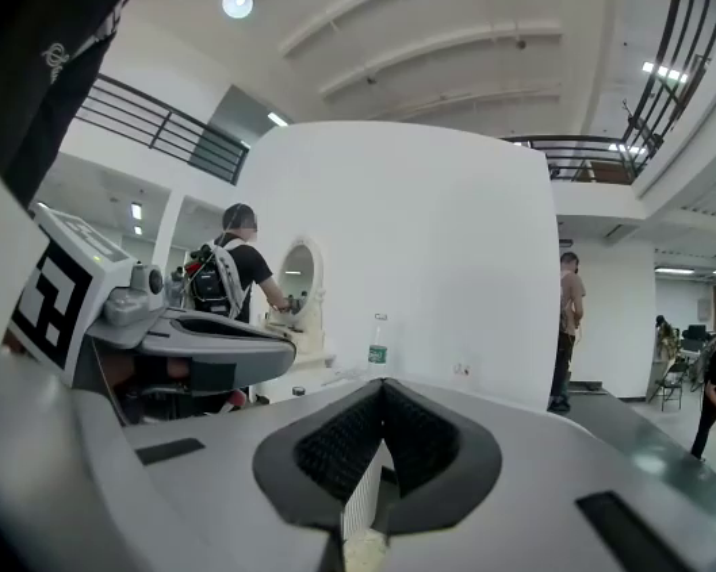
the spot at pixel column 485, row 354/the spot at pixel column 425, row 276 farther from lens = The spot at pixel column 425, row 276
range to the spot at pixel column 435, row 212 = 98 cm
the spot at pixel column 395, row 359 depth estimate = 99 cm
how much farther the spot at pixel column 398, row 158 is than the spot at pixel column 431, row 426 = 110 cm
Euclidean distance the spot at pixel column 485, row 354 to the spot at pixel column 425, row 276 = 46 cm
the spot at pixel column 303, row 383 z-depth = 86 cm
est. distance the spot at pixel column 431, row 426 to the spot at pixel column 303, row 383 = 92 cm
